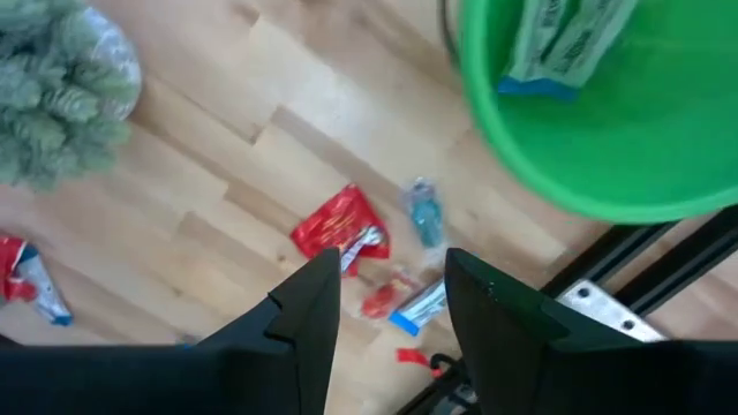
### If you stood in front of the camera facing into its lens, which hand would be on the side of the green bowl at (x=600, y=150): left or right?
left

### Pulling the blue-and-white bar at (x=566, y=42) to centre it in the picture: is the leading edge its right or left side?
left

